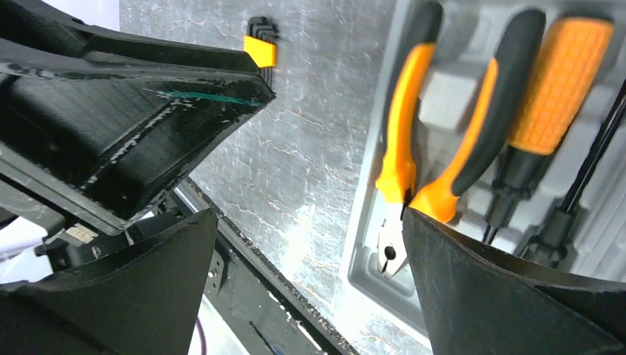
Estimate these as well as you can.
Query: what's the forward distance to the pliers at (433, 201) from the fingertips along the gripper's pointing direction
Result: ~1.5 centimeters.
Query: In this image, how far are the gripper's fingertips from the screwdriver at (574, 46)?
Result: ~12.8 centimeters.
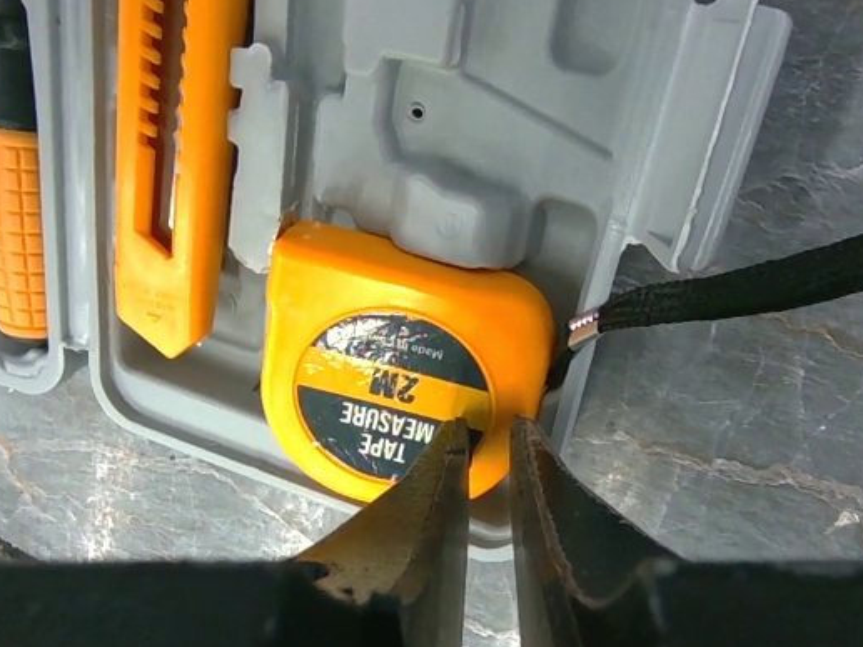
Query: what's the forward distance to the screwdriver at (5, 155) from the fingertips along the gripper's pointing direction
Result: ~5.9 centimeters.
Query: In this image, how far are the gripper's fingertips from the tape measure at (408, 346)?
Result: ~2.5 centimeters.
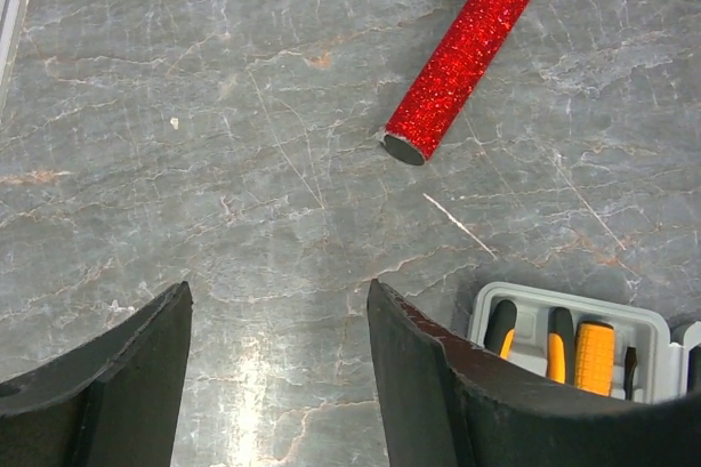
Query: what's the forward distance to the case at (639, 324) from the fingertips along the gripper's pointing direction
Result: ~7.6 centimeters.
